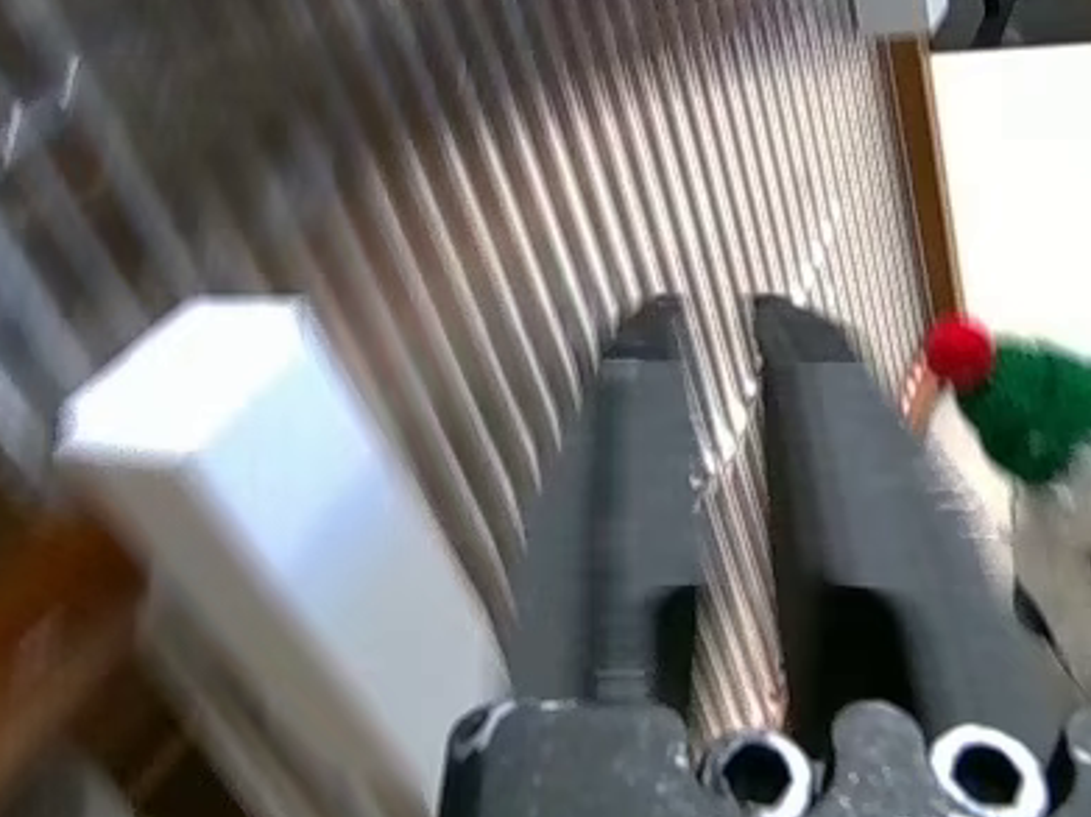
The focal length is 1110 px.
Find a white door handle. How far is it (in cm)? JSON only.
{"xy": [286, 497], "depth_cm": 11.2}
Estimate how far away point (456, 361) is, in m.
0.16
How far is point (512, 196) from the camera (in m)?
0.17
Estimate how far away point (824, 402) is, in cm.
8.9
